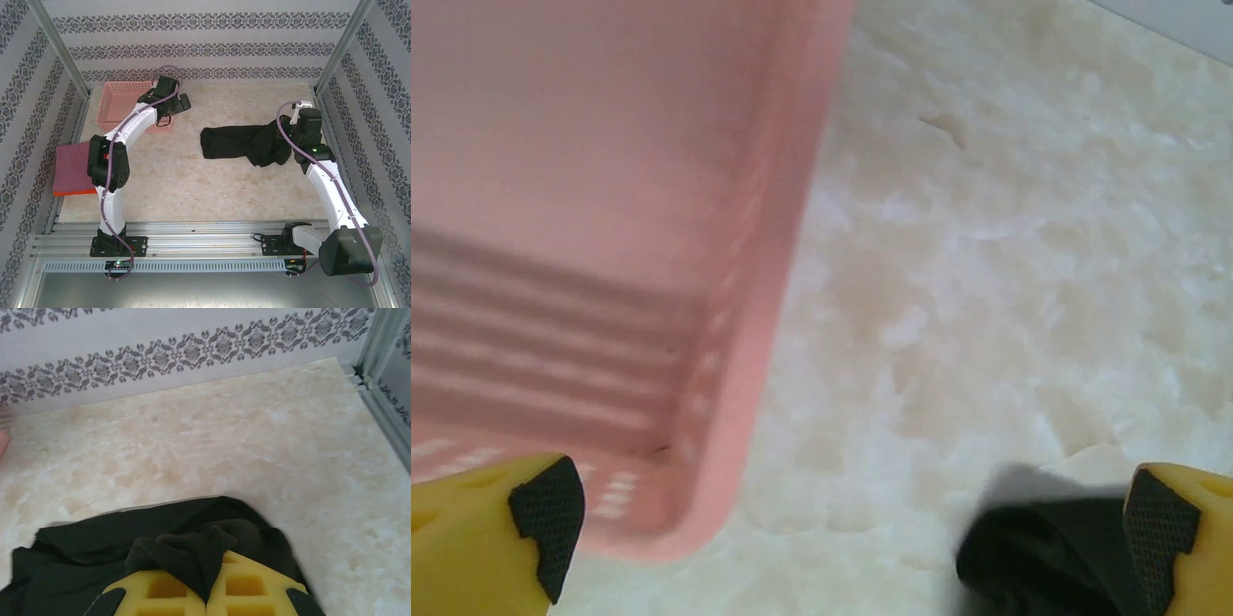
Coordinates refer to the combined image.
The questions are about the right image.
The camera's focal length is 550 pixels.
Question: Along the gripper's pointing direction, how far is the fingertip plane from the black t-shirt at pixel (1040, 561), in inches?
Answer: 3.8 in

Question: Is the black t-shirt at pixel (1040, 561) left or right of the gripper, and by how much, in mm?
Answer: 85 mm to the right

